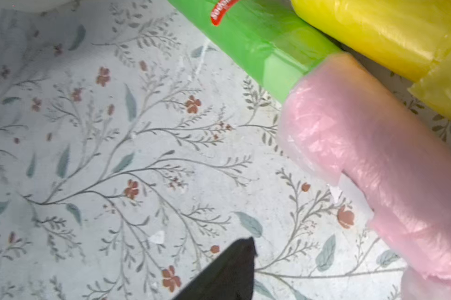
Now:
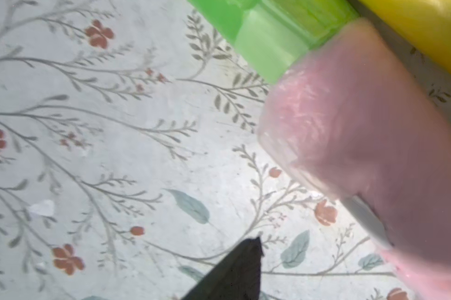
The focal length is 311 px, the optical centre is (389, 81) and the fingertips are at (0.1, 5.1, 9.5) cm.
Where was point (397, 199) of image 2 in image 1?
[371, 171]
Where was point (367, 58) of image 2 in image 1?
[341, 74]
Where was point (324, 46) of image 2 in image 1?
[311, 71]
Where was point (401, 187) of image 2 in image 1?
[373, 161]
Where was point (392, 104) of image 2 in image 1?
[358, 102]
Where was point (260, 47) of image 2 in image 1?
[275, 81]
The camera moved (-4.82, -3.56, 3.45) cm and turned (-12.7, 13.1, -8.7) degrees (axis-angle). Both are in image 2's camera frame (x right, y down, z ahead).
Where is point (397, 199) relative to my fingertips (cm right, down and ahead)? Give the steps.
Same point in image 1: (371, 171)
Lens distortion: small
With the camera's turn undone = (371, 171) rotated by (12.7, -13.1, 8.7) degrees = (291, 93)
Parallax in x = 291 - 397 = -106 px
Pixels from centre = 291 - 389 = -98 px
Depth = (focal length · move right - pixels from centre · move ahead) / parallax = (311 · (-4.82) - (-98) · 3.45) / (-106) = (-1499.02 - (-338.1)) / (-106) = -1160.92 / (-106) = 11.0 cm
Right of the camera ≈ 0.3 cm
Down from the camera ≈ 3.9 cm
Offset = (right, down, depth) - fingertips = (0.3, 3.9, 11.0) - (0.1, 5.1, 9.5) = (0.2, -1.2, 1.5) cm
Between the fingers? no
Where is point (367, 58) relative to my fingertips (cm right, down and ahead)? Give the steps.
Same point in image 1: (341, 74)
Lens distortion: small
With the camera's turn undone = (341, 74) rotated by (12.7, -13.1, 8.7) degrees = (268, -13)
Parallax in x = 268 - 367 = -99 px
Pixels from centre = 268 - 389 = -121 px
Depth = (focal length · move right - pixels from centre · move ahead) / parallax = (311 · (-4.82) - (-121) · 3.45) / (-99) = (-1499.02 - (-417.45)) / (-99) = -1081.57 / (-99) = 10.9 cm
Right of the camera = (x - centre x) · depth / focal length = (367 - 389) · 10.9 / 311 = -0.8 cm
Down from the camera = (y - centre y) · depth / focal length = (58 - 81) · 10.9 / 311 = -0.8 cm
Offset = (right, down, depth) - fingertips = (-0.8, -0.8, 10.9) - (0.1, 5.1, 9.5) = (-0.9, -5.9, 1.4) cm
Between the fingers? no
